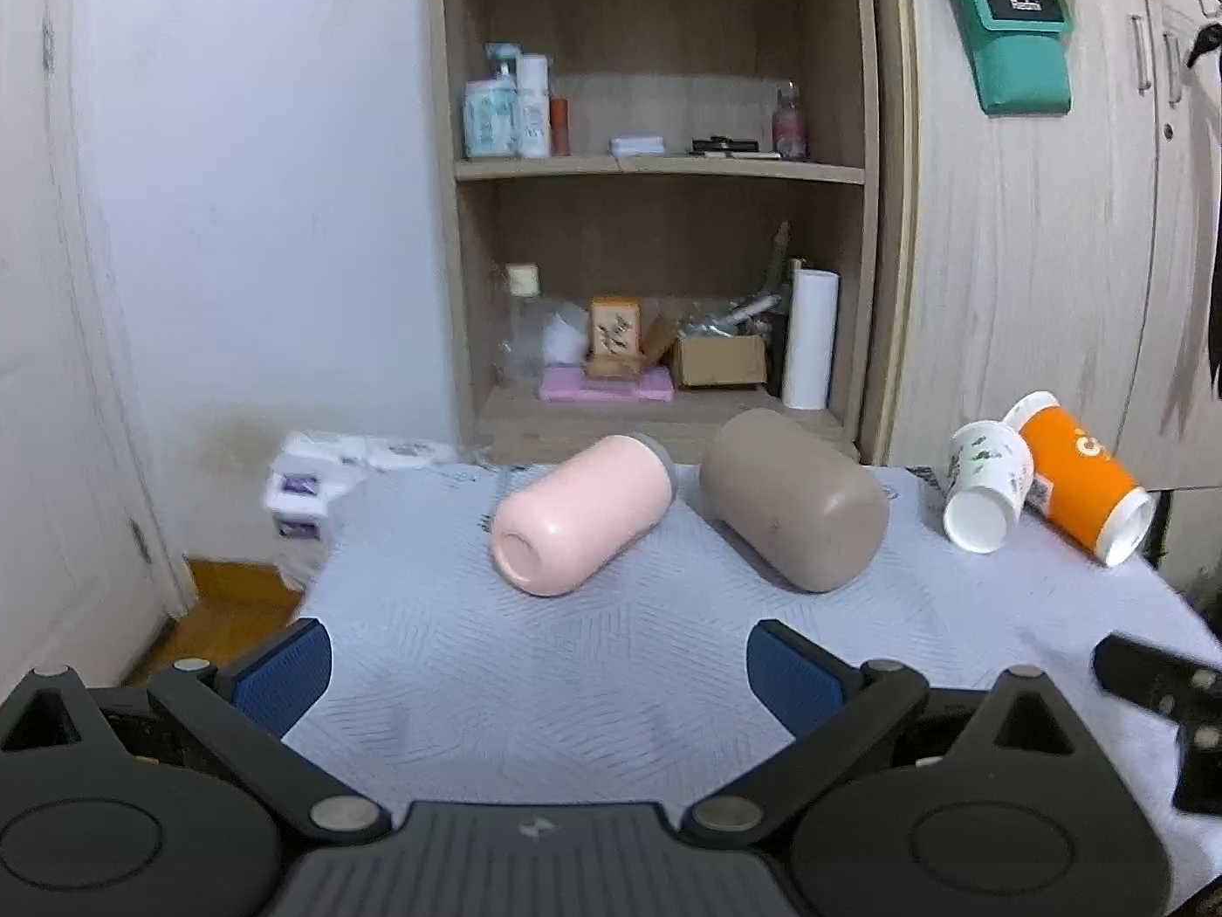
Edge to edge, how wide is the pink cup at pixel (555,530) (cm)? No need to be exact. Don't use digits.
six centimetres
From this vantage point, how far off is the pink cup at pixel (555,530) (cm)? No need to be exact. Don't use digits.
thirty-three centimetres
